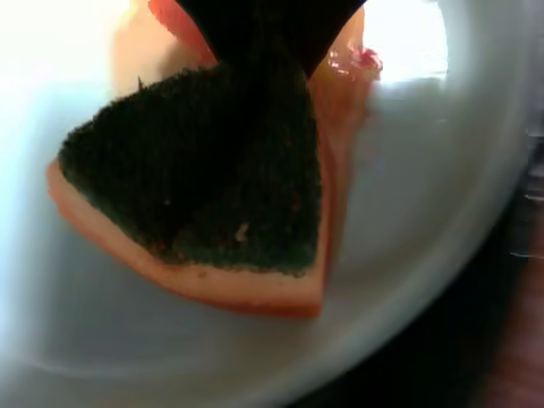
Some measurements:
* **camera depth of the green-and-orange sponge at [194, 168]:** 97 mm
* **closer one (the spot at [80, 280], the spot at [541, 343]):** the spot at [541, 343]
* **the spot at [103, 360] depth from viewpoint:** 91 mm
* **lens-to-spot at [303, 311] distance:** 91 mm
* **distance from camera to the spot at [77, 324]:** 96 mm
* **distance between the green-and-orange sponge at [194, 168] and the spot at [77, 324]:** 51 mm
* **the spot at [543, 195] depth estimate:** 84 mm
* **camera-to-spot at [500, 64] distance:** 96 mm
